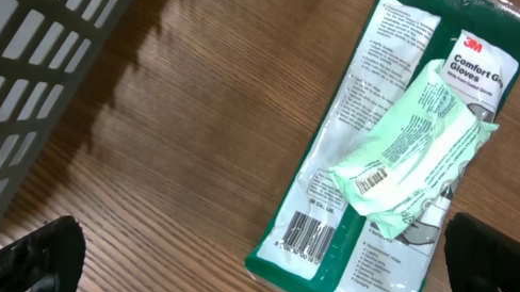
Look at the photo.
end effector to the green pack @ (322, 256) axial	12.3cm
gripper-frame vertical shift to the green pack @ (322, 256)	down by 14.7cm
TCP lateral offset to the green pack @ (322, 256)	right by 4.5cm
